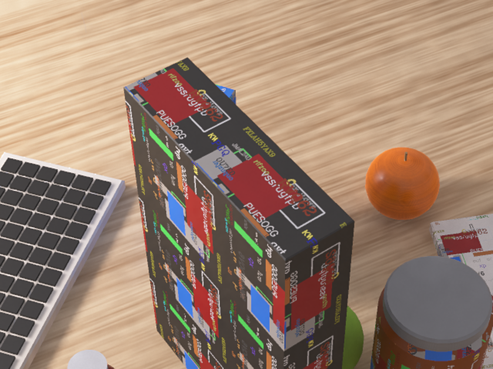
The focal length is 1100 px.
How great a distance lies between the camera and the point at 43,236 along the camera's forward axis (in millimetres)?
1023

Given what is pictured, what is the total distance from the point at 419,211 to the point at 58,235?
0.335 metres

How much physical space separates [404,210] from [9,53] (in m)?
0.488

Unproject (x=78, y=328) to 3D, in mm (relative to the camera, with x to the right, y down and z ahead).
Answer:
(-148, 128, 974)

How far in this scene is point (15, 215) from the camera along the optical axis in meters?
1.041

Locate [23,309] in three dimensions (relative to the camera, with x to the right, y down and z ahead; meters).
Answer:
(-0.196, 0.110, 0.968)

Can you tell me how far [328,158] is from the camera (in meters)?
1.106

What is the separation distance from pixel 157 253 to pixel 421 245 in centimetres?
28.8

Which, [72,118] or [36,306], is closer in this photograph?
[36,306]

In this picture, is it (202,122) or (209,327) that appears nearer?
(202,122)

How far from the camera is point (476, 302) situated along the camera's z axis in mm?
825

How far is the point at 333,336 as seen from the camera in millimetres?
752

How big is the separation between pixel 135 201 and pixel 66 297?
127mm

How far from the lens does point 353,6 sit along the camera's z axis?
1.266 m

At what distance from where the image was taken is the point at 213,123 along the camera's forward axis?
2.383ft

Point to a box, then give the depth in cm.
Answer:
(234, 233), 70.0 cm

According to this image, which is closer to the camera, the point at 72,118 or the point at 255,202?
the point at 255,202

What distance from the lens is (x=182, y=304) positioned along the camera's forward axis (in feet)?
2.847
